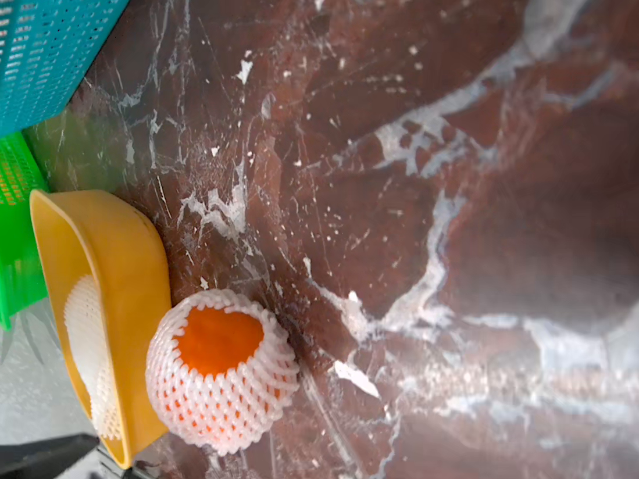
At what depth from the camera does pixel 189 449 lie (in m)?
0.380

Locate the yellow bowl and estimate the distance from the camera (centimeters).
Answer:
(115, 260), 26.2 centimeters

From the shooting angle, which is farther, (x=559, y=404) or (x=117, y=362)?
(x=117, y=362)

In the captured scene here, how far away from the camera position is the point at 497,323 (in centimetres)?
15.5

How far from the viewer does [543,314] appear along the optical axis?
146 mm

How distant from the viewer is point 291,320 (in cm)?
22.7

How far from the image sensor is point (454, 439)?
17.7 cm

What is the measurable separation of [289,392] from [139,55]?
23.3 cm

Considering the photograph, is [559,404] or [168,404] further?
[168,404]

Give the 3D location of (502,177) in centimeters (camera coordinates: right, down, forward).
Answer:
(5.8, -1.8, 14.4)

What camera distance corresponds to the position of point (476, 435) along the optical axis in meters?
0.170

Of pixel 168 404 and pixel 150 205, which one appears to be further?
pixel 150 205

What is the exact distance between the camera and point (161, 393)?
0.188 metres

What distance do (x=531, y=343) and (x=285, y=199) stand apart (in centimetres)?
12.0

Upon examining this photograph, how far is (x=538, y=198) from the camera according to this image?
13.9cm

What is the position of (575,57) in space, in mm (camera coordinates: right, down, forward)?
(67, -45, 127)

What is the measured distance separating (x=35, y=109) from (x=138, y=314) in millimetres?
207

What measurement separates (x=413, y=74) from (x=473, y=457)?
0.474 ft
